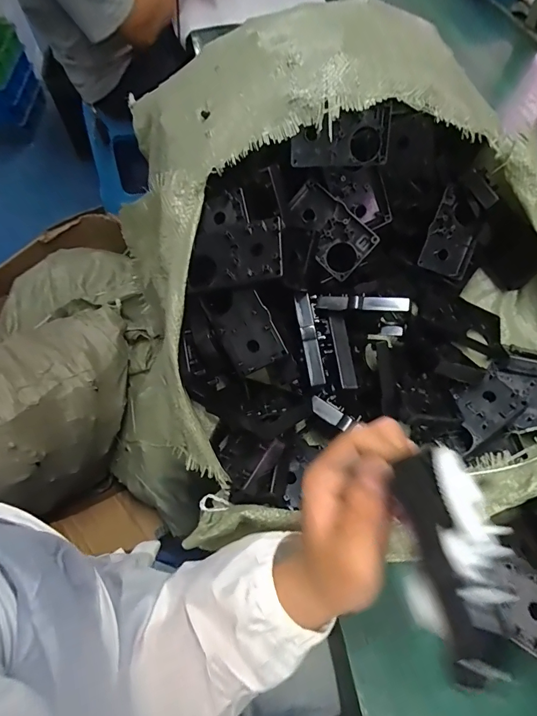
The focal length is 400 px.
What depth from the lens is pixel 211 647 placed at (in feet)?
0.984

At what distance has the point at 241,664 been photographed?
0.294 metres

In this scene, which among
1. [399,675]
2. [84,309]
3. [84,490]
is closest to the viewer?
[399,675]

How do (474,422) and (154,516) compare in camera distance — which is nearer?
(474,422)

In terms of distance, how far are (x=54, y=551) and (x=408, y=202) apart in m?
0.497

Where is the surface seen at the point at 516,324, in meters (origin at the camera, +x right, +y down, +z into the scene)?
(0.317, -0.043, 0.510)

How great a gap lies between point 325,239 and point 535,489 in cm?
32.1

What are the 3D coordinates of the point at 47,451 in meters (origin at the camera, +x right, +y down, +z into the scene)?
(-0.377, 0.160, 0.681)

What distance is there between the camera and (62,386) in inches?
28.09

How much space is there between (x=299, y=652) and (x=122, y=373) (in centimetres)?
62.7

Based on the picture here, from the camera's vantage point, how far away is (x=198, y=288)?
388 millimetres

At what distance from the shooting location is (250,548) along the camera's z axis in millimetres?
307

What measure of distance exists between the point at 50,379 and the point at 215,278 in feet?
1.609

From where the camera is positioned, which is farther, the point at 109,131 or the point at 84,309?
the point at 109,131

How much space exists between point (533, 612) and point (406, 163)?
0.442 m

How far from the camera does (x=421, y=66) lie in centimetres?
41.7

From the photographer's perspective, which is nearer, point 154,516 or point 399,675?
point 399,675

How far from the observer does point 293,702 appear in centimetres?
42.1

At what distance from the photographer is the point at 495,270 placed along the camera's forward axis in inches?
20.63

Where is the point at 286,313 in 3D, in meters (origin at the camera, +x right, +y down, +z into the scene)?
(0.020, -0.048, 0.433)

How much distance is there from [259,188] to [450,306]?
27.9cm

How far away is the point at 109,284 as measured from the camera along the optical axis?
91.9cm

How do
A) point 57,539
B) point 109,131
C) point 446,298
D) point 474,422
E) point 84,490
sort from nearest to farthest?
point 57,539 < point 474,422 < point 446,298 < point 84,490 < point 109,131
